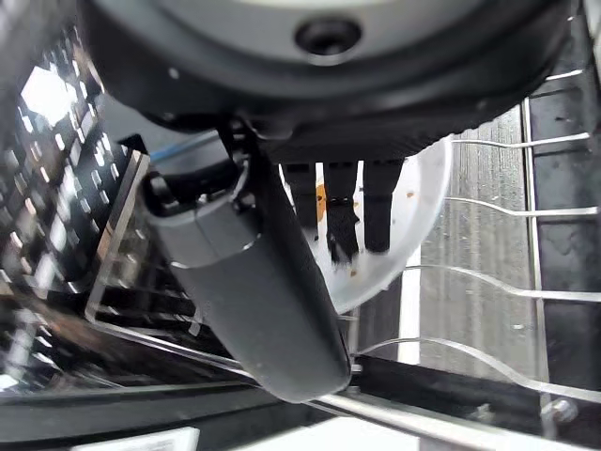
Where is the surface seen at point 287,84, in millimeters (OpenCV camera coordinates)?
(-2, -25, 46)

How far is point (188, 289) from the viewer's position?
65 mm

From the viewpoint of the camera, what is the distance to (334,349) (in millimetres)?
90

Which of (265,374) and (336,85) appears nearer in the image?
(336,85)

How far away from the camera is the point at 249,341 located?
0.076 meters

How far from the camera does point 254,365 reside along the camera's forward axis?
0.083 metres

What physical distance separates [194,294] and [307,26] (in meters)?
0.056

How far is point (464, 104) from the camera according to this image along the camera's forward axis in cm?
4.9

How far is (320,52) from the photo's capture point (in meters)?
0.044

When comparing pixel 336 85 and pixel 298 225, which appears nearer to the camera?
pixel 336 85

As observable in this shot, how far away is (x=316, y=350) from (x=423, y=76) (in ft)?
0.239

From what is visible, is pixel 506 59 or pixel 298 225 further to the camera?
pixel 298 225

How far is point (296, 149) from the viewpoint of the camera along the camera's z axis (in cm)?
6.7

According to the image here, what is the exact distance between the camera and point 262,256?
0.200ft

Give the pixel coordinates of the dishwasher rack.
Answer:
(487, 281)

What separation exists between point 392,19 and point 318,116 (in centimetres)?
1.7

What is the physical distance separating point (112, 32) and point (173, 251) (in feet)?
0.120

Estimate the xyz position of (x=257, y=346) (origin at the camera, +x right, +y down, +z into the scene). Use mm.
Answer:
(-11, 30, 78)
